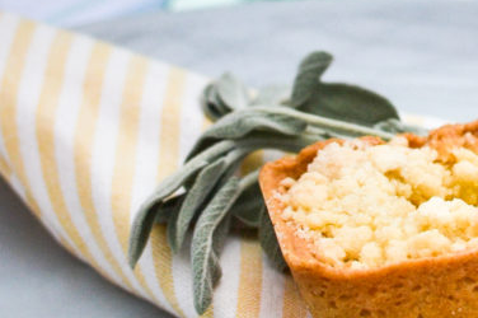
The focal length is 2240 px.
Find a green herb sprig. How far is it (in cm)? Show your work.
Pixel: (226, 152)
Opposite edges: (132, 266), (346, 84)
Size in the image = sqrt((346 - 132)**2 + (266 - 84)**2) = 281 px
True size ~ 6.5 cm
Distance = focal length * true size / size in the image = 2240 * 6.5 / 281 = 51.8 cm
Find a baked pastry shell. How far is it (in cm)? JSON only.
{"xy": [455, 276], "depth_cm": 46.8}
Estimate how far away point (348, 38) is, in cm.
60.1
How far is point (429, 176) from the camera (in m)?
0.493
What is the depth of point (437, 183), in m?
0.493
